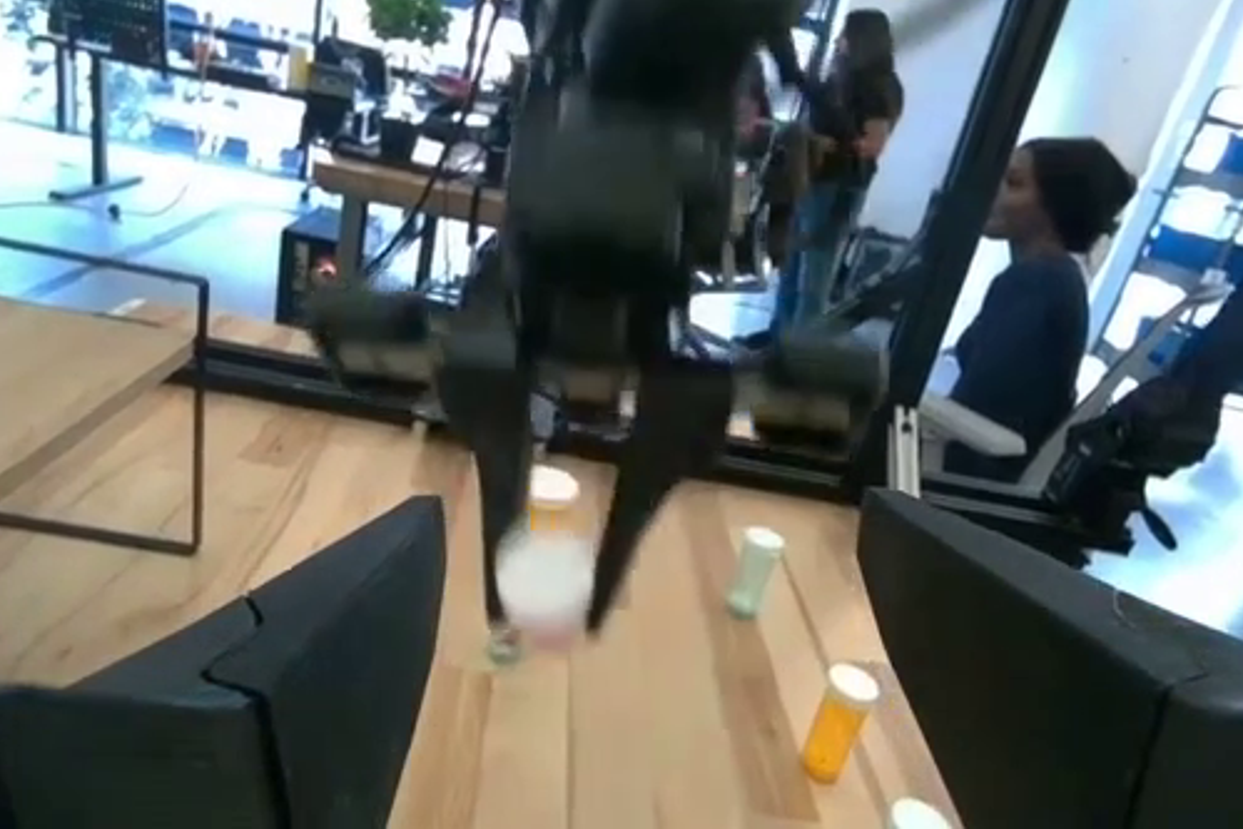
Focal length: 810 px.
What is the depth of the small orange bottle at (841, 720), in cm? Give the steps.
True size ≈ 6.6 cm
Edge pixels: (822, 780), (858, 668)
Size in pixels = √((858 − 822)² + (780 − 668)²) = 118 px
Depth = focal length × true size ÷ size in pixels = 810 × 6.6 ÷ 118 = 45.3 cm
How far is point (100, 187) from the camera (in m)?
4.037
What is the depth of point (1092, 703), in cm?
6.4
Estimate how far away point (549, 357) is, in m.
0.256
